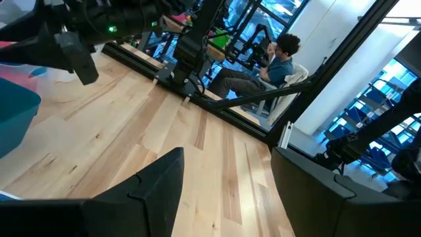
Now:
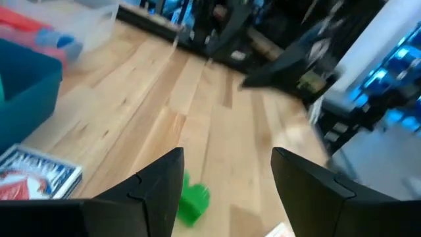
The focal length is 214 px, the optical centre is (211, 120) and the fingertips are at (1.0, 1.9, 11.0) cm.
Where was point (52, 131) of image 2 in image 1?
[16, 164]
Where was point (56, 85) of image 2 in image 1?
[30, 118]
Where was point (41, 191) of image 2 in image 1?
out of view
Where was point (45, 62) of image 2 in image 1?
[26, 97]
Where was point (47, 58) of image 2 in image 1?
[26, 91]
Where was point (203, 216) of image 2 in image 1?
out of view
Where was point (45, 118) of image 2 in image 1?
[10, 150]
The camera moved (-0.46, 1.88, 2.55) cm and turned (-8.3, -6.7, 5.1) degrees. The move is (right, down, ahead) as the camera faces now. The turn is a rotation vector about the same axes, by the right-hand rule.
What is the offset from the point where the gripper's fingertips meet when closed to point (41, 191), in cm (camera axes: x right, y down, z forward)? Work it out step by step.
Same point in image 1: out of view, so can't triangulate
Depth by eye ≈ 18.4 cm
Right of the camera ≈ -14.9 cm
Down from the camera ≈ 6.2 cm
From the fingertips = (right, down, depth) - fingertips = (-14.9, 6.2, 18.4) - (1.0, 1.9, 11.0) = (-15.9, 4.3, 7.4) cm
Between the fingers? no
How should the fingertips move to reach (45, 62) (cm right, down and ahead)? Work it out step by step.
Same point in image 1: (26, 97)
Lens distortion: small
With the camera's turn undone = (26, 97) rotated by (8.3, 6.7, -5.1) degrees = (60, 83)
Disparity in y = 83 - 62 = 21 px
Pixels from centre = 83 - 120 = -37 px
Depth = (focal length × move down - pixels from centre × move ahead) / disparity = (214 × 1.88 - (-37) × 2.55) / 21 = (402.32 - (-94.35)) / 21 = 496.67 / 21 = 23.7 cm
Right of the camera ≈ -18.7 cm
Down from the camera ≈ -6.5 cm
From the fingertips = (right, down, depth) - fingertips = (-18.7, -6.5, 23.7) - (1.0, 1.9, 11.0) = (-19.7, -8.4, 12.7) cm
Between the fingers? no
